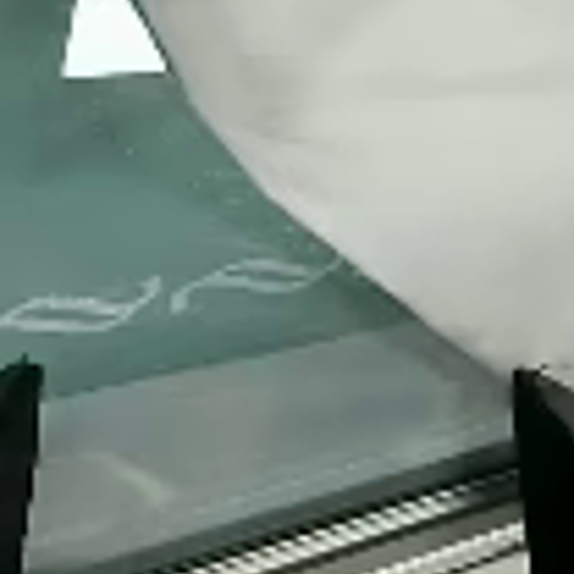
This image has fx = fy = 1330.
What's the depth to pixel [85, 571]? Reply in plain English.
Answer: Roughly 253 mm.
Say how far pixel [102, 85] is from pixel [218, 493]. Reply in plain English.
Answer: The distance is about 104 mm.
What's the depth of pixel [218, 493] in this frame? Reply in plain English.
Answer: The depth is 258 mm.
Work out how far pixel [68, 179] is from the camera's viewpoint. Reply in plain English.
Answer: About 188 mm from the camera.
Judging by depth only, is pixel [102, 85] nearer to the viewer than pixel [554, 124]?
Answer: Yes.
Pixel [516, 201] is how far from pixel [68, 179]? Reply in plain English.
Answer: Roughly 92 mm in a straight line.
